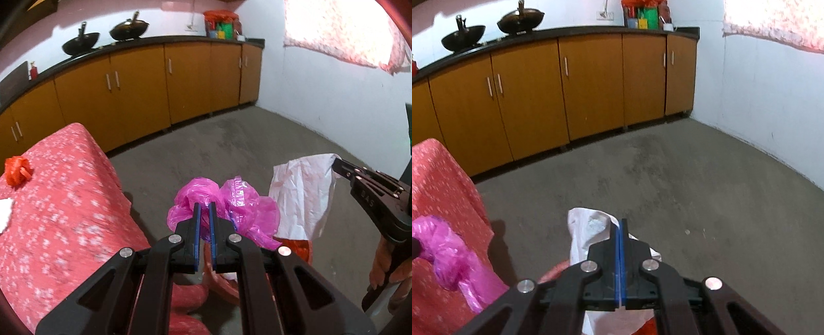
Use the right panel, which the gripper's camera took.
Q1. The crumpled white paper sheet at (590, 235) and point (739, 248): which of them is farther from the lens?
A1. point (739, 248)

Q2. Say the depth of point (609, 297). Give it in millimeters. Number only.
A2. 64

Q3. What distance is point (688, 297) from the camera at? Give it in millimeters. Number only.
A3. 62

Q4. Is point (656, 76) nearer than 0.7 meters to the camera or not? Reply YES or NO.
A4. NO

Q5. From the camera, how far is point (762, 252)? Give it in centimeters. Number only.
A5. 61.3

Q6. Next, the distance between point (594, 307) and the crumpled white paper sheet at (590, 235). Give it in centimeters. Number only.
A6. 6.0

